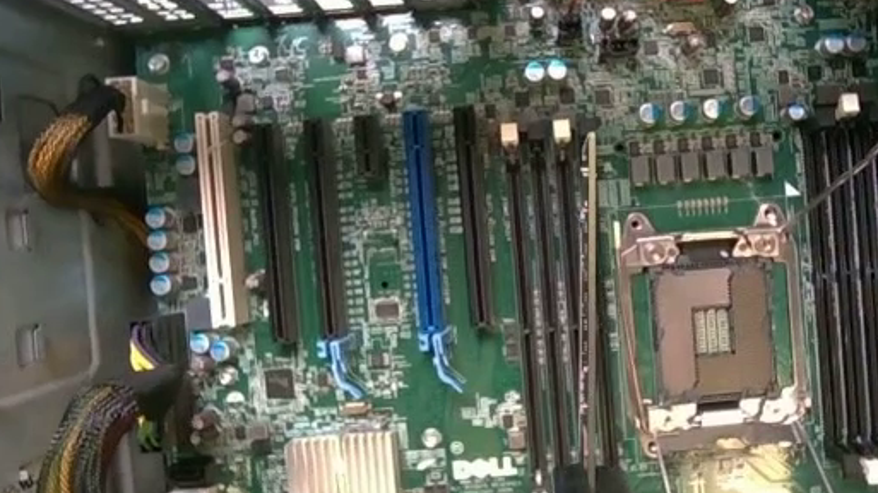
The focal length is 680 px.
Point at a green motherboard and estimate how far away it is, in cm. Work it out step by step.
Pixel: (700, 103)
Endpoints: (165, 308), (816, 260)
Size in pixels = √((816 - 165)² + (308 - 260)²) = 653 px
Actual size ≈ 27.5 cm
Depth = focal length × actual size / size in pixels = 680 × 27.5 / 653 = 28.6 cm
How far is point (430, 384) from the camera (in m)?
0.283
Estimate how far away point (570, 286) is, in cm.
28.2
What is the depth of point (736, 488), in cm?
28.5
